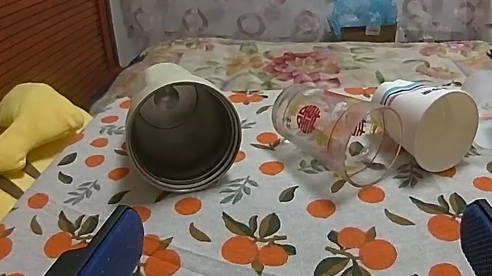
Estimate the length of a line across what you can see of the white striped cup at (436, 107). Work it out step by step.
Physical size ≈ 6.6 cm
Opposite edges: (399, 143), (458, 87)
Size in pixels = sqrt((458 - 399)^2 + (143 - 87)^2) = 81 px
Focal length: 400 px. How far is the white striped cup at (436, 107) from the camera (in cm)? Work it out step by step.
Depth = focal length * physical size / size in pixels = 400 * 6.6 / 81 = 32.6 cm
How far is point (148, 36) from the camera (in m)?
2.27
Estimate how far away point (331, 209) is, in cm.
28.2
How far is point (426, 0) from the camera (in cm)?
216.7
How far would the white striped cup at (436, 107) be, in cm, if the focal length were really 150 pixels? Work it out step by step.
Depth = focal length * physical size / size in pixels = 150 * 6.6 / 81 = 12.2 cm
